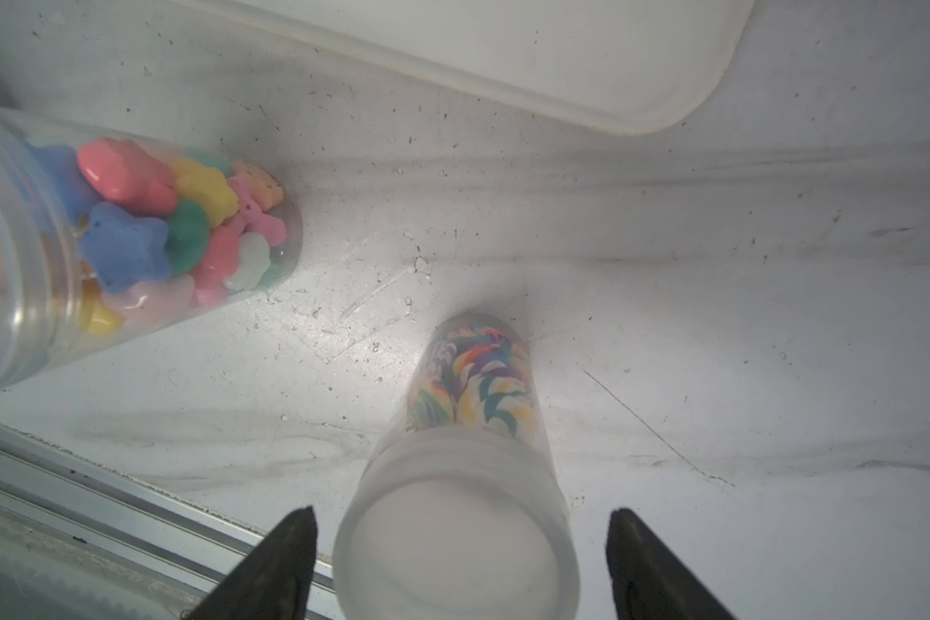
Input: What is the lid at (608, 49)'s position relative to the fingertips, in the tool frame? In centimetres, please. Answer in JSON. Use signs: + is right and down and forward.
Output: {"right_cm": 6.0, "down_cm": -10.7, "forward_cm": 12.7}
